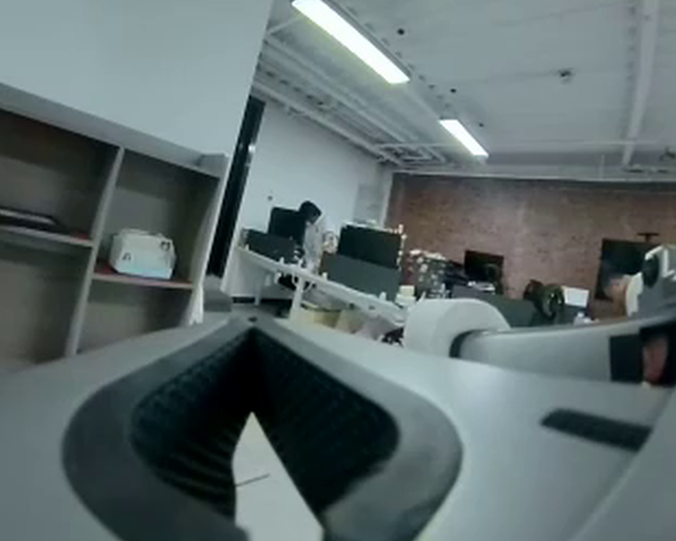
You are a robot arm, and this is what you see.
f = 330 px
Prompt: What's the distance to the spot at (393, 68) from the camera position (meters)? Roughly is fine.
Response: 2.1m

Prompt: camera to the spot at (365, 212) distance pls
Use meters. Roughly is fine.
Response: 5.4m

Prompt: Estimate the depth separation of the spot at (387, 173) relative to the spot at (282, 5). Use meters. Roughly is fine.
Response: 3.7m

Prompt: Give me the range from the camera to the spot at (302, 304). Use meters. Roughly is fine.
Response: 3.2m

